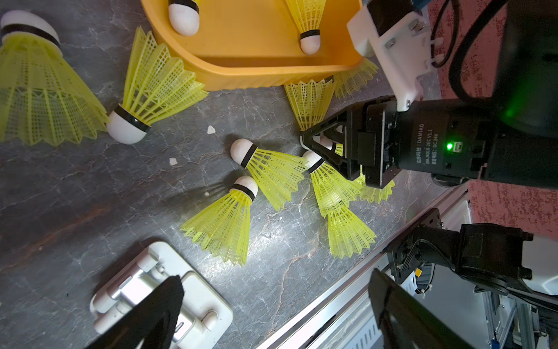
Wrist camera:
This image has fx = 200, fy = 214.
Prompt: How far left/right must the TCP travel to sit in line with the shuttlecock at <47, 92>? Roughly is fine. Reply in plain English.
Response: The sideways correction needed to align the end effector with the shuttlecock at <47, 92> is 15 centimeters to the left.

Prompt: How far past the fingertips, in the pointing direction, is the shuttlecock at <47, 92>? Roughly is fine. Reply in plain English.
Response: To be level with the shuttlecock at <47, 92>, the gripper must still advance 8 centimeters.

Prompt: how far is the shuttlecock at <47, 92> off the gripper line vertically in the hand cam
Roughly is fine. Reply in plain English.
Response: Measured in the wrist cam image, the shuttlecock at <47, 92>'s vertical distance from the end effector's aim line is 7 centimeters up.

